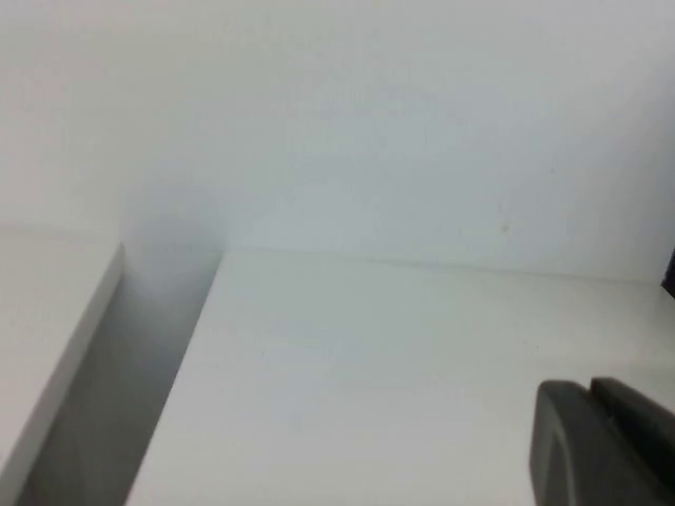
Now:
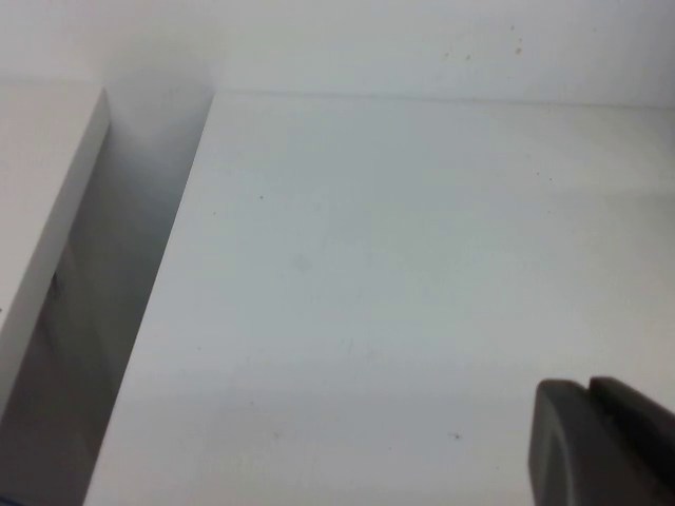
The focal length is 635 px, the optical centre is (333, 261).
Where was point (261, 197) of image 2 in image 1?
[264, 354]
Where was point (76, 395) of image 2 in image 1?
out of view
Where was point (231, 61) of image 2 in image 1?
[242, 223]
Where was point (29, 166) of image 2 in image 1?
[44, 317]
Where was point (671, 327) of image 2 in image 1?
out of view
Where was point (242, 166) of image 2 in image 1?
[247, 322]
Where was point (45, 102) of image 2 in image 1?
[65, 256]
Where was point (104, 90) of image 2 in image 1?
[122, 244]
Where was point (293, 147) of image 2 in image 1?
[297, 304]
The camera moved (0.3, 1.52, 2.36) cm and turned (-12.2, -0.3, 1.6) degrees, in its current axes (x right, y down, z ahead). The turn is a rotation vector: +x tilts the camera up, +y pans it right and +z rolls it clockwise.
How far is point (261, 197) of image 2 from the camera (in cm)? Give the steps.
Same point in image 1: (264, 354)
Lens distortion: small
Corrected for the turn = (264, 354) rotated by (12.2, 0.3, -1.6) degrees = (269, 220)
Parallax in y = 220 - 197 = 23 px
Pixels from centre = 220 - 261 = -41 px
Depth = (focal length · move down - pixels from centre · move ahead) / parallax = (635 · 1.52 - (-41) · 2.36) / 23 = (965.2 - (-96.76)) / 23 = 1061.96 / 23 = 46.2 cm
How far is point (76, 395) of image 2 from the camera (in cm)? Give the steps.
Same point in image 1: out of view, so can't triangulate
Depth ≈ 75.9 cm
